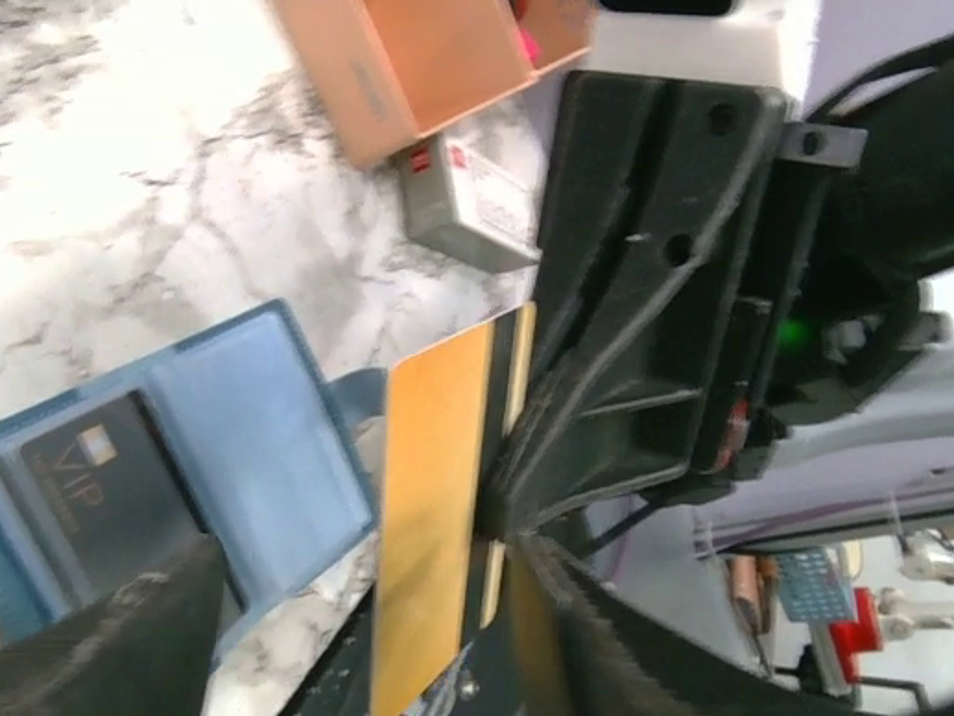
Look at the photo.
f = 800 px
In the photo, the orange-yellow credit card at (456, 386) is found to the right of the gripper.
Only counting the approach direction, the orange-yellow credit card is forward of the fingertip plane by 2.8 centimetres.
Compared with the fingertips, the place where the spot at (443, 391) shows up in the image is higher.
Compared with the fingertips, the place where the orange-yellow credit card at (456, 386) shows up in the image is higher.
